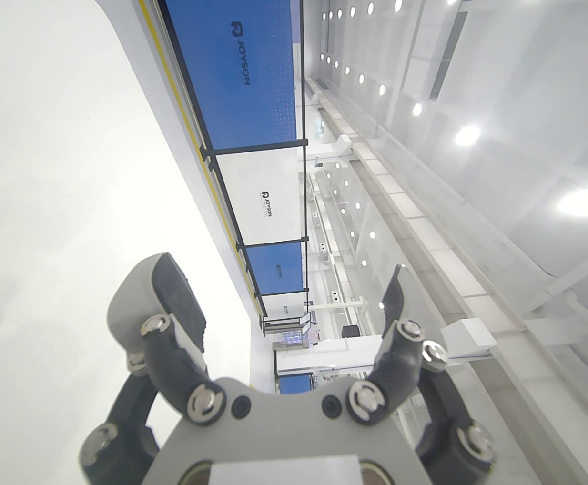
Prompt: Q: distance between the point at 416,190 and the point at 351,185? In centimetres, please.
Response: 237.1 centimetres or so.

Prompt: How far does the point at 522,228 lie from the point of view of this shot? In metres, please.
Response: 3.623 metres.

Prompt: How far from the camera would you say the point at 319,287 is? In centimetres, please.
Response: Roughly 613.8 centimetres.

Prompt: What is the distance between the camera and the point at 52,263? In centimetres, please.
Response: I'd estimate 17.4 centimetres.

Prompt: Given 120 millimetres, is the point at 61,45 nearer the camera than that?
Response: no

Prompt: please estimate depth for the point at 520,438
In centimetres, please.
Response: Close to 283.5 centimetres.

